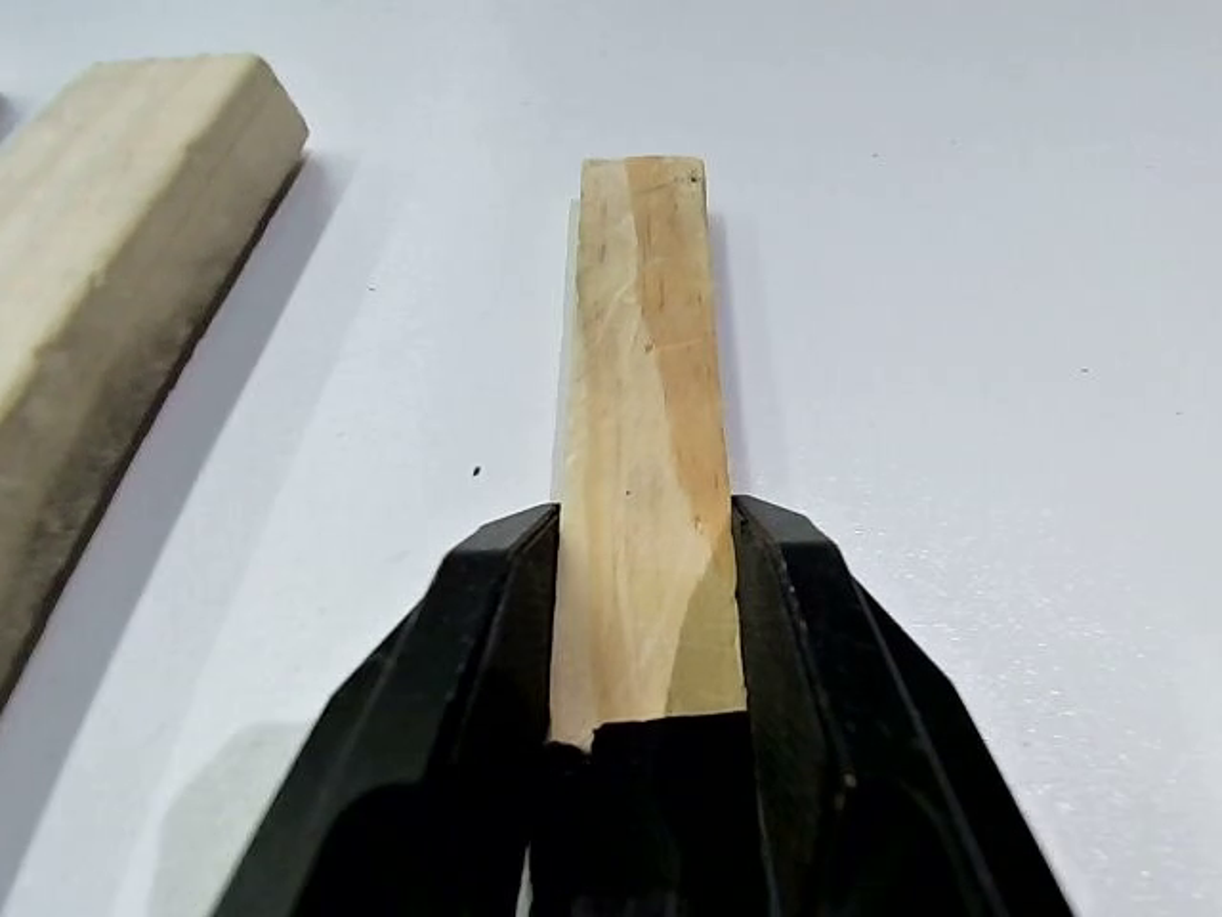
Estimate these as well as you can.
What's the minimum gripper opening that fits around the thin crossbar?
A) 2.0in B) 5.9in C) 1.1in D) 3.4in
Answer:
C) 1.1in
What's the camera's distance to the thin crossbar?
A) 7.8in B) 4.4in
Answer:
B) 4.4in
